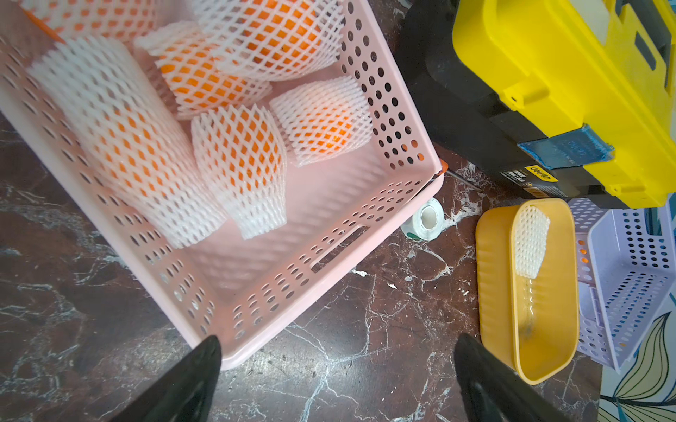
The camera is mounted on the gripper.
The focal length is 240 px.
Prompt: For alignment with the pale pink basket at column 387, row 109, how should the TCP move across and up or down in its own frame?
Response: right 5.4 centimetres, up 6.4 centimetres

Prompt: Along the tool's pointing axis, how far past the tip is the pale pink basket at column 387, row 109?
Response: 21.1 centimetres

